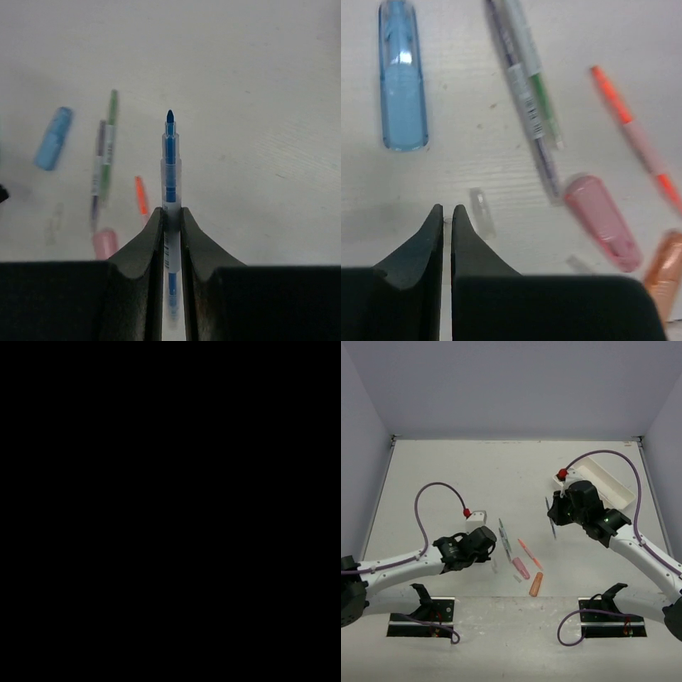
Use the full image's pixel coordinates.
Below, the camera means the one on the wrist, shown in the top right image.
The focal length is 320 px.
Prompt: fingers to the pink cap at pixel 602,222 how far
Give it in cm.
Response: 13.5

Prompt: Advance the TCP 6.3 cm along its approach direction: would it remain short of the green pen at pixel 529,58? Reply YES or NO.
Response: YES

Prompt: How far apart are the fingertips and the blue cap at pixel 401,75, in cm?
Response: 9.2

